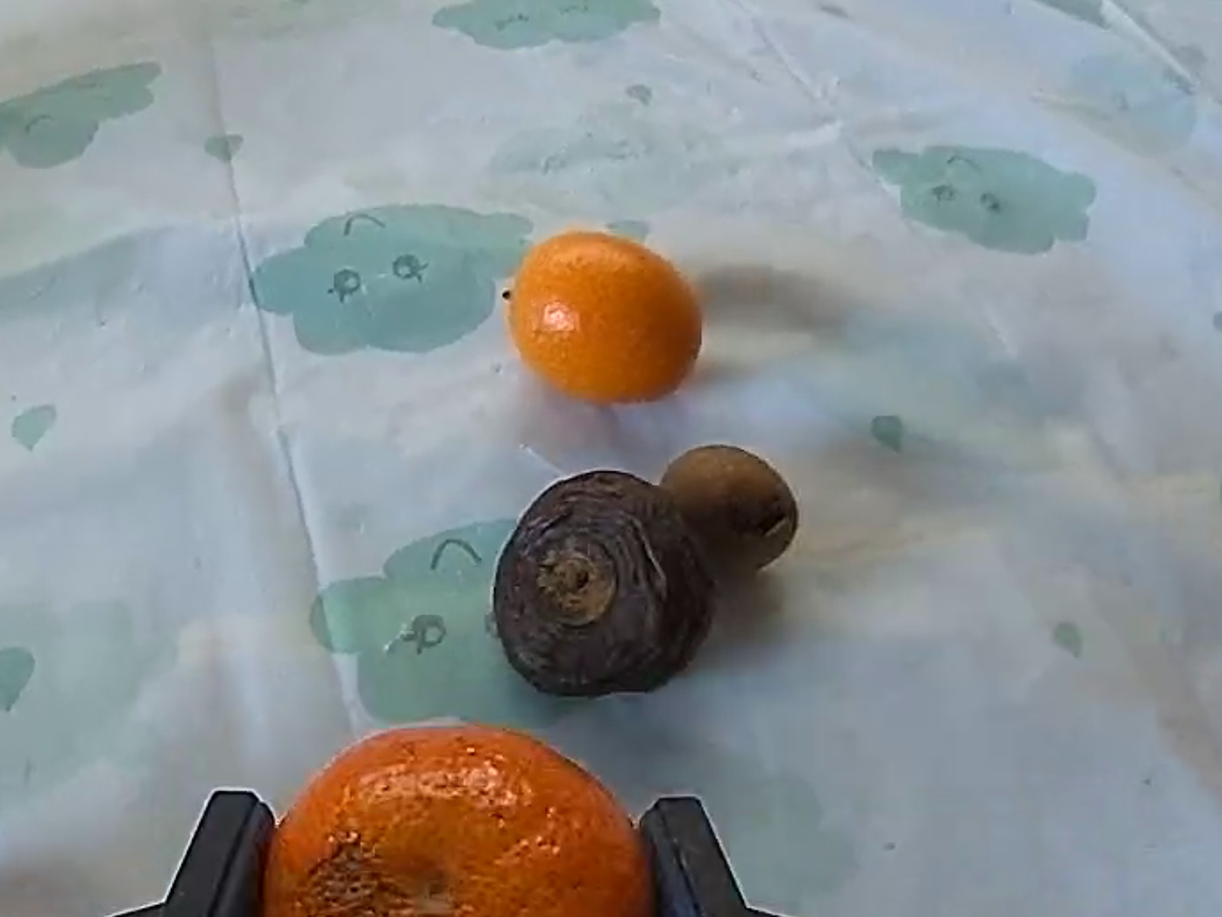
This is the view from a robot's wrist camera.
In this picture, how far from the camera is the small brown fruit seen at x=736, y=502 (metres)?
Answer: 0.194
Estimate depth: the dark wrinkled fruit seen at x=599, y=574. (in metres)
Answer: 0.186
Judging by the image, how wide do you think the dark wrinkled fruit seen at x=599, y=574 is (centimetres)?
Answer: 3.8
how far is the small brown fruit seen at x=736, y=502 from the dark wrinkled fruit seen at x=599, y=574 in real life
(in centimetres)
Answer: 3.0
